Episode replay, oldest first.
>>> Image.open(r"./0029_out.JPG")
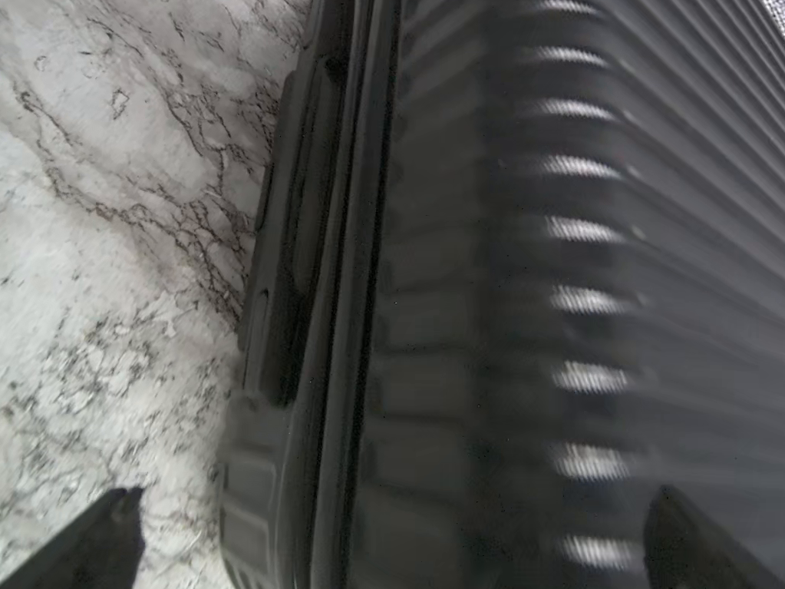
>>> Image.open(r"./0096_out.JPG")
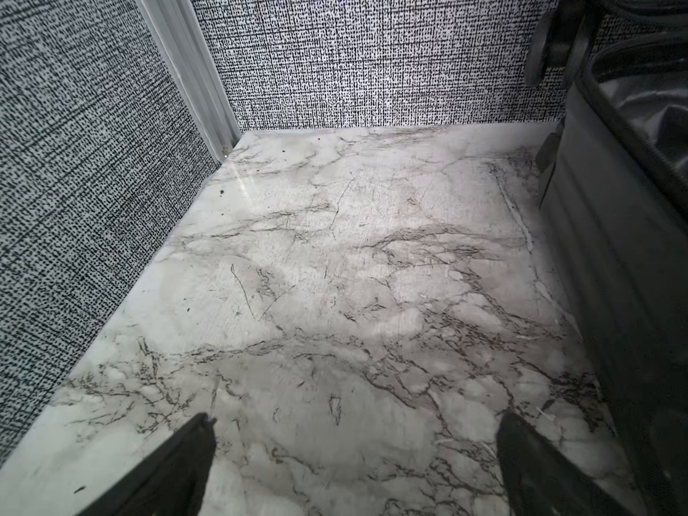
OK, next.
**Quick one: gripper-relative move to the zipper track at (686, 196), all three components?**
12.6 cm to the right, then 6.1 cm up, then 4.4 cm forward

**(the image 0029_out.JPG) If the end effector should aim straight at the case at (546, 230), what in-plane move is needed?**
4.2 cm to the right, then 2.7 cm up

